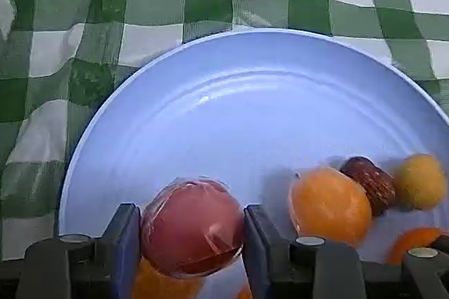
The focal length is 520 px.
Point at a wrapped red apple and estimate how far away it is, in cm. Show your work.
Pixel: (193, 227)
Edge pixels: (192, 179), (192, 277)
Apparent size = 277 - 179 = 98 px
True size ≈ 2.8 cm
Depth = focal length · true size / apparent size = 520 · 2.8 / 98 = 14.9 cm
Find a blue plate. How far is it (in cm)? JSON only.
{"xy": [252, 100], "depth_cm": 26.3}
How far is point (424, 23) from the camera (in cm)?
30.8
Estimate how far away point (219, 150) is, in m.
0.250
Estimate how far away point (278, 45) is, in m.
0.266
